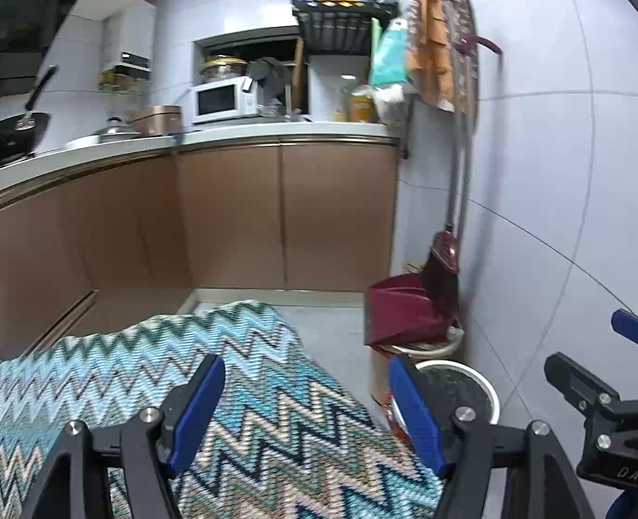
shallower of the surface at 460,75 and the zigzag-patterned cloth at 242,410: The zigzag-patterned cloth at 242,410
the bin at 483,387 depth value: 53.3 cm
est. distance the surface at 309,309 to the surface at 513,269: 92.0 cm
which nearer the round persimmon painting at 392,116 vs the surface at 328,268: No round persimmon painting visible
